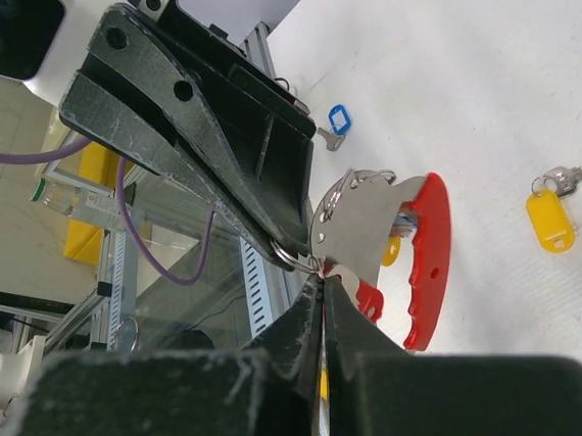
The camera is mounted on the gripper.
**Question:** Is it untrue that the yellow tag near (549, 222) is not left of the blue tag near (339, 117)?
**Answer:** no

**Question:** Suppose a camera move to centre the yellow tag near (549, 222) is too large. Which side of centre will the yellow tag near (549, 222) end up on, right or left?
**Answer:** left

